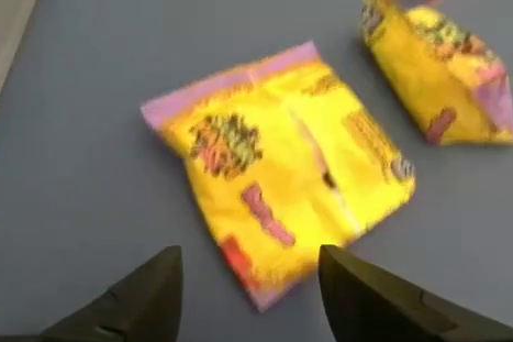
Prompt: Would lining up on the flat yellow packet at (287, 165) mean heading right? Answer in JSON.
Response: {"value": true}

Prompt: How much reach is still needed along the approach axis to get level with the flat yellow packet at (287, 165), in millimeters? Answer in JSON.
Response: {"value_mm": 20}

